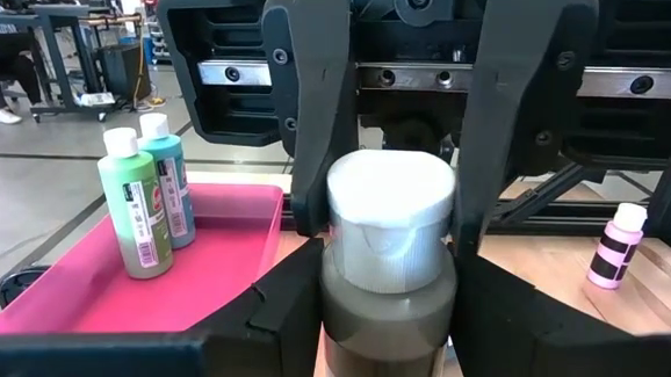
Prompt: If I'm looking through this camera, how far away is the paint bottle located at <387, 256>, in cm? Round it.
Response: 7

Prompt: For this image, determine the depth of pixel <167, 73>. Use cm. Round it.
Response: 507

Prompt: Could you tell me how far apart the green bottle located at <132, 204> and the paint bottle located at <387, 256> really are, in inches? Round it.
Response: 15

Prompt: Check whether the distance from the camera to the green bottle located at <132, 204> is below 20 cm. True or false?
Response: False.

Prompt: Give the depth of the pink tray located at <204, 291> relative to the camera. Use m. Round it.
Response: 0.41

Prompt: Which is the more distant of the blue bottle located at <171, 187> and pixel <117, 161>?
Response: blue bottle located at <171, 187>

